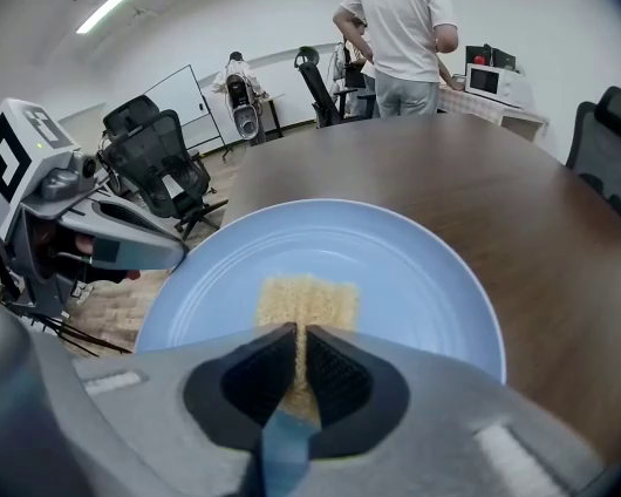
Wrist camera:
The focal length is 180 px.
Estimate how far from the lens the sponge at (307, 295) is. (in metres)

0.125 m

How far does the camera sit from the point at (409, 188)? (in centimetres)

21.6 cm

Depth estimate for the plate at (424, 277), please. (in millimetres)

123 mm

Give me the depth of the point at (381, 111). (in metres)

0.951 m

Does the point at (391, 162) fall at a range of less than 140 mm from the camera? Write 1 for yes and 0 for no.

0

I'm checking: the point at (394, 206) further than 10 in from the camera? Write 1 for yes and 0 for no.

0

